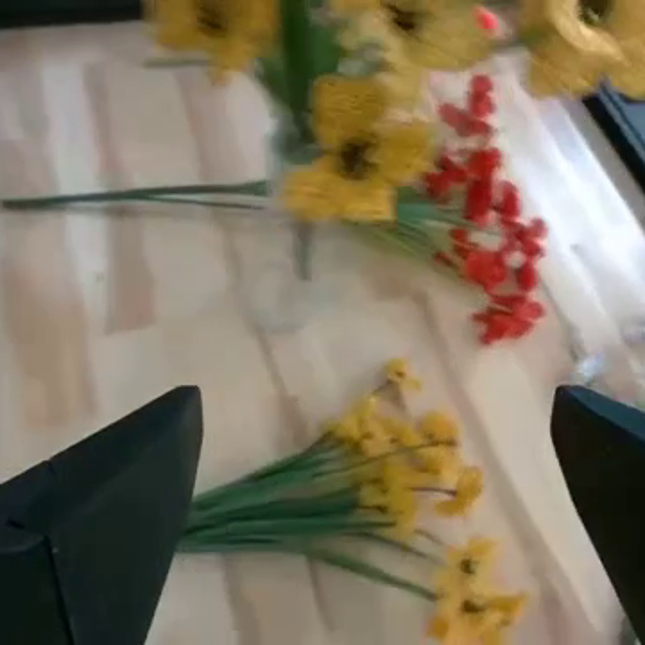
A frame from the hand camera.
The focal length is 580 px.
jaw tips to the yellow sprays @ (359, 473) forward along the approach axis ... 17 centimeters
